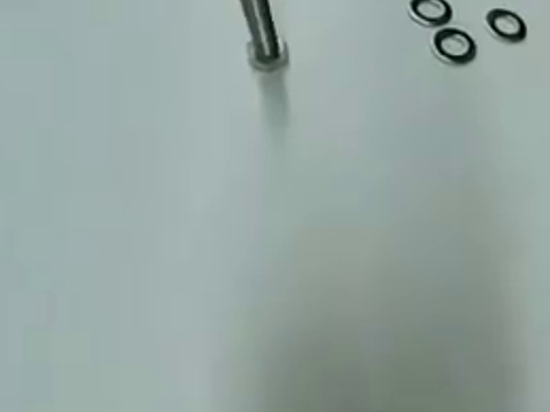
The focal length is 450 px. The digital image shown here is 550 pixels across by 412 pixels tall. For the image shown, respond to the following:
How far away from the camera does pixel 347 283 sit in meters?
0.148

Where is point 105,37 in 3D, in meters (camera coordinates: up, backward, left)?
(0.085, -0.201, 0.085)

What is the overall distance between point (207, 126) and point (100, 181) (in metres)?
0.049

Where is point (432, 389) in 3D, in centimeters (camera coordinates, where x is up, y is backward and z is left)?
(-6.0, -13.2, -5.2)

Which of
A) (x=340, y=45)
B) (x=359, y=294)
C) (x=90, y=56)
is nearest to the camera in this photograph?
(x=359, y=294)

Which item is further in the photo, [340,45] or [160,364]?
[340,45]

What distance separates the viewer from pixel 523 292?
5.40 inches

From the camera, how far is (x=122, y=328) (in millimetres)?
155

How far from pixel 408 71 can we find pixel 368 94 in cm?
2.0

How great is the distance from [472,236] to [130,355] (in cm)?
13.0

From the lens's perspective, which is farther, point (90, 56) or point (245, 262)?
point (90, 56)

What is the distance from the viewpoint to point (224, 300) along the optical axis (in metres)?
0.153

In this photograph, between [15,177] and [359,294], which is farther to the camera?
[15,177]

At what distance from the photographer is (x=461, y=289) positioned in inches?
5.55

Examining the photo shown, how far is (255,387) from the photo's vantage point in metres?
0.142

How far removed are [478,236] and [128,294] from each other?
0.129m

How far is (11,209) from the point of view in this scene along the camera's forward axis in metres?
0.180

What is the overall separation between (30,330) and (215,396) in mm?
85

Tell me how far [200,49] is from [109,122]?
0.164 ft

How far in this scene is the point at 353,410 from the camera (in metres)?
0.134

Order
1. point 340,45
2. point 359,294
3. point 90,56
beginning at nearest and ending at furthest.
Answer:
point 359,294 → point 340,45 → point 90,56

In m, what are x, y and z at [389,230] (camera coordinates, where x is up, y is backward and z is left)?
(-0.008, -0.151, -0.039)

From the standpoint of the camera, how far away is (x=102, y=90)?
19.0 cm
